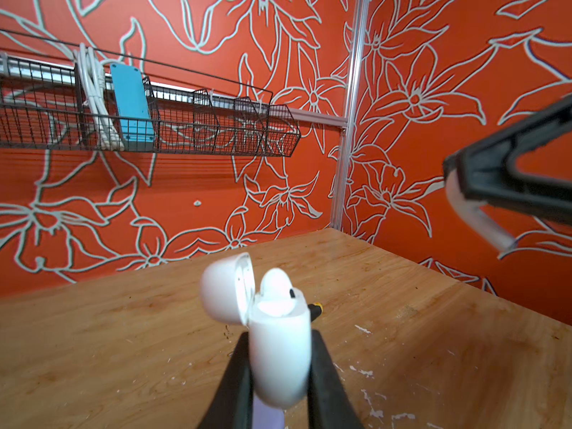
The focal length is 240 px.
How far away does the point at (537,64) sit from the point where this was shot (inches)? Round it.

22 in

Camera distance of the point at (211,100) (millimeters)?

586 mm

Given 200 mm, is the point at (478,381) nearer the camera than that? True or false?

false

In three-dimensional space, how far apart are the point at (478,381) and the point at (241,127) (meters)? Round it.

0.69 m

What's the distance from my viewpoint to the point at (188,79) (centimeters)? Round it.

56 cm

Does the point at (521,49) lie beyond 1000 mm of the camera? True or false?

false

